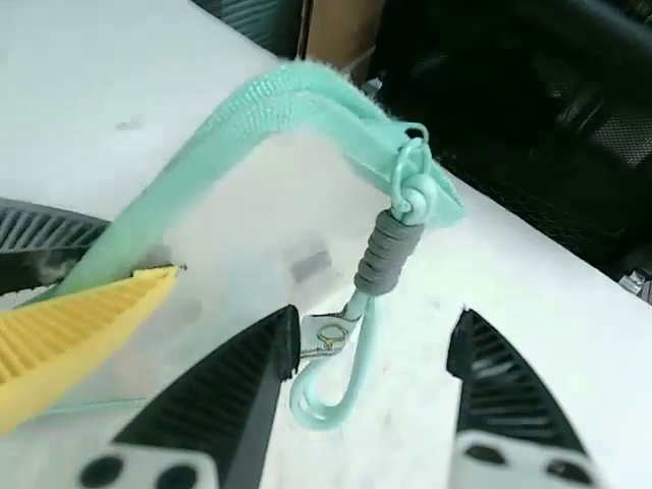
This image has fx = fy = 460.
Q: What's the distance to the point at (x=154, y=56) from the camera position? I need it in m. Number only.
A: 0.503
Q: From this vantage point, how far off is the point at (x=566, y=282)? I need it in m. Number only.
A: 0.459
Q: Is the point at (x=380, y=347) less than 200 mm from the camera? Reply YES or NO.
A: NO
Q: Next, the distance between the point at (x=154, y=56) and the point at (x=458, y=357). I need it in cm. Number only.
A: 50.9
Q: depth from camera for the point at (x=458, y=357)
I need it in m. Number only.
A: 0.112
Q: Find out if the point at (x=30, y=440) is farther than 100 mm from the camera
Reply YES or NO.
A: YES
